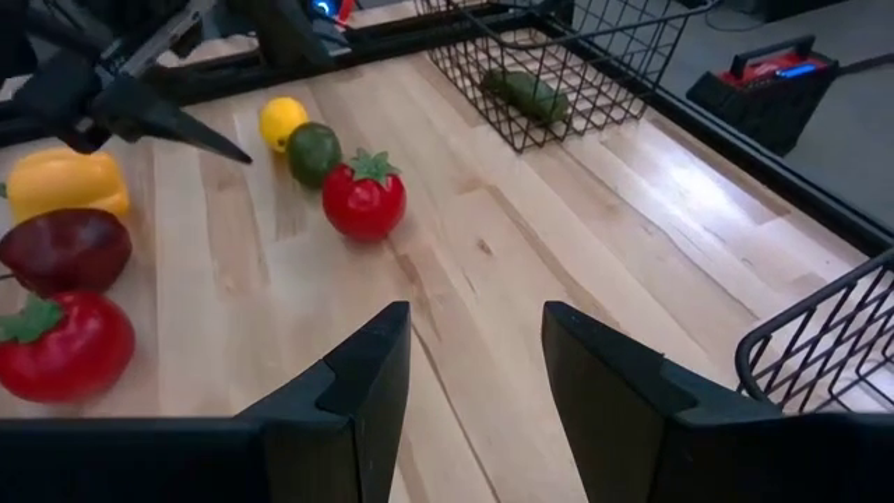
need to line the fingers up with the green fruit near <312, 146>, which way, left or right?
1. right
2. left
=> 2
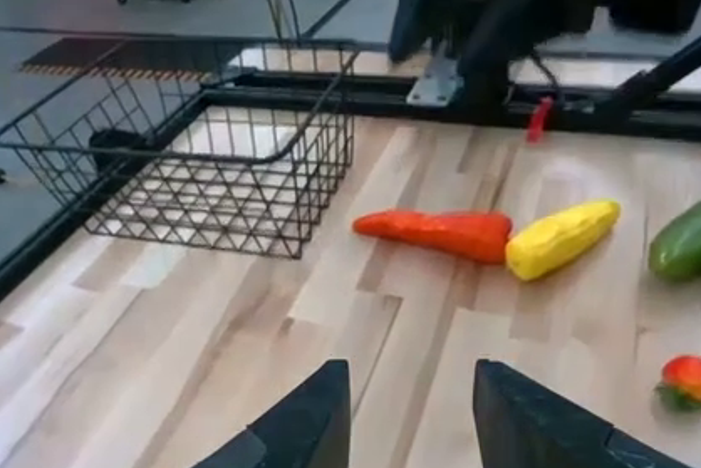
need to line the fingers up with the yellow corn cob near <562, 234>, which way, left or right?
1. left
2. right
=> 2
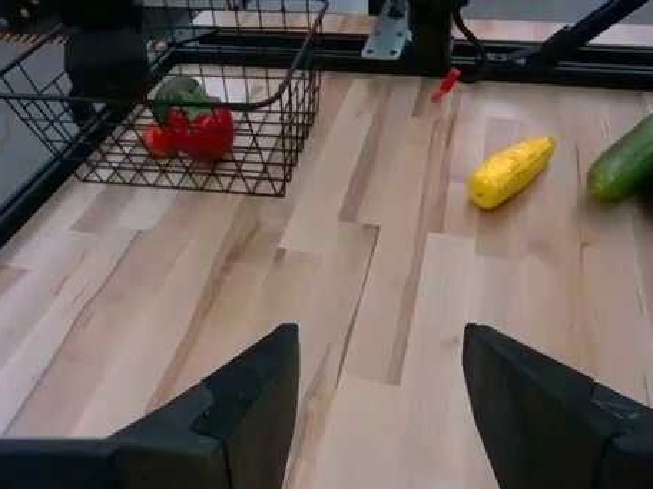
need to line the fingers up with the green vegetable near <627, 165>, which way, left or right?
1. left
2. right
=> 2
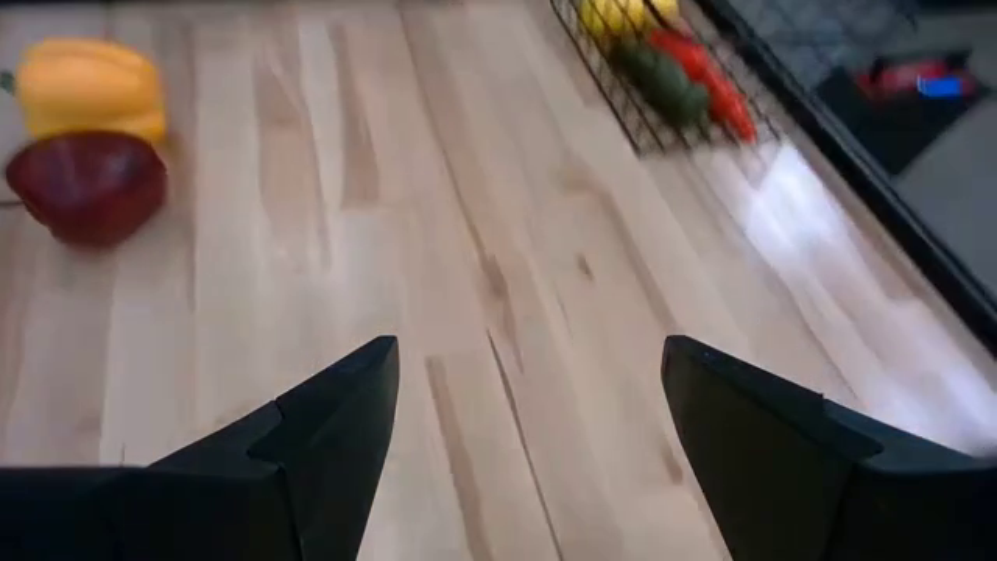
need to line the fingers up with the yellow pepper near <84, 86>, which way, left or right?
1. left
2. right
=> 1
